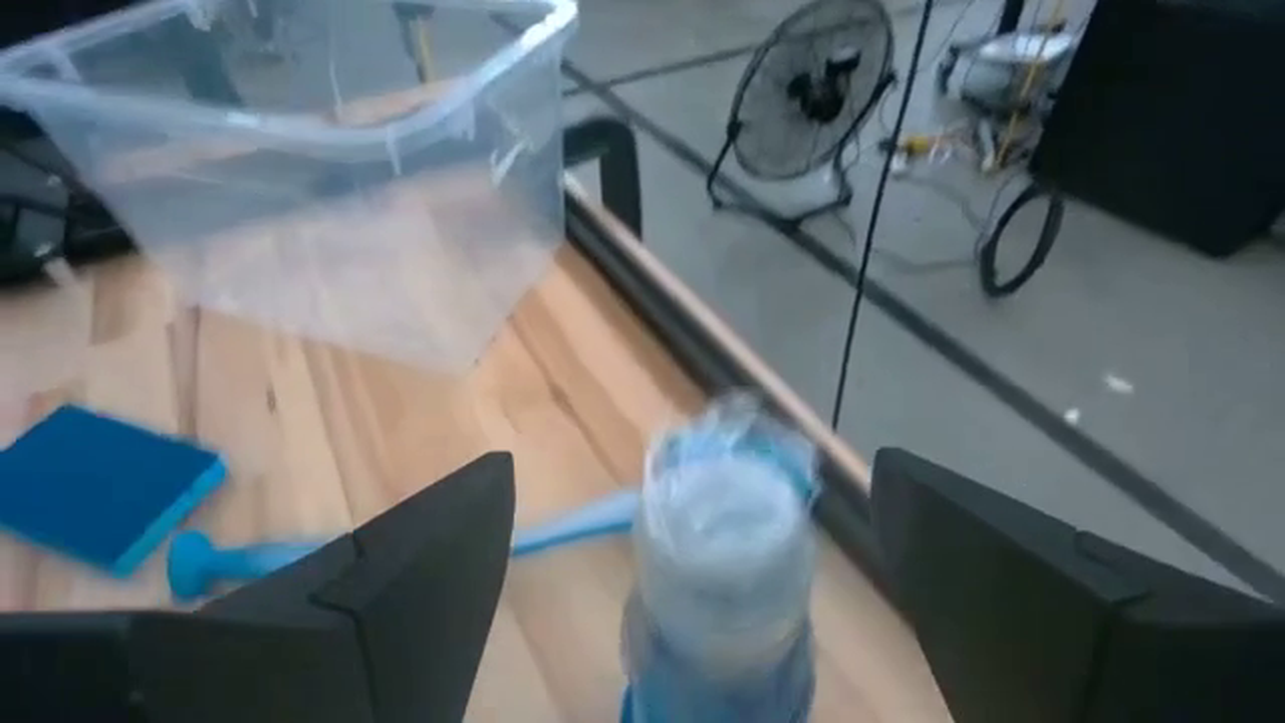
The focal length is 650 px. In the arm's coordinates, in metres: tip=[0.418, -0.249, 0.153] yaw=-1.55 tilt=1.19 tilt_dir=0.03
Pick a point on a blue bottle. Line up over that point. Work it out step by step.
Blue bottle: pixel (725, 553)
Going straight down, the gripper lands at: (700, 475)
Gap right in the image ≈ 0.003 m
Gap up in the image ≈ -0.015 m
Image right, in the arm's axes = (cos(yaw), sin(yaw)) = (cos(-1.55), sin(-1.55)) = (0.021, -1.000)
Image up, in the arm's axes = (-sin(yaw), cos(yaw)) = (1.000, 0.021)
Move = gap right × image right + gap up × image up = 0.003 × (0.021, -1.000) + (-0.015) × (1.000, 0.021) = (-0.015, -0.003) m
Target = tip + move = (0.418, -0.249) + (-0.015, -0.003) = (0.403, -0.252) m
Length of the move = √((-0.015)² + (-0.003)²) = 0.015 m
Lined up before moving (within 0.02 m)? 0.015 < 0.02, so yes
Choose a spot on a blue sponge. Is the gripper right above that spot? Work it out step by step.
Blue sponge: pixel (101, 483)
Going straight down, the gripper lands at: (700, 475)
Gap right in the image ≈ -0.266 m
Gap up in the image ≈ 0.116 m
Image right, in the arm's axes = (cos(yaw), sin(yaw)) = (cos(-1.55), sin(-1.55)) = (0.021, -1.000)
Image up, in the arm's axes = (-sin(yaw), cos(yaw)) = (1.000, 0.021)
Move = gap right × image right + gap up × image up = -0.266 × (0.021, -1.000) + 0.116 × (1.000, 0.021) = (0.110, 0.268) m
Target = tip + move = (0.418, -0.249) + (0.110, 0.268) = (0.528, 0.019) m
Length of the move = √(0.110² + 0.268²) = 0.290 m
Lined up (within 0.02 m)? 0.290 ≥ 0.02, so no
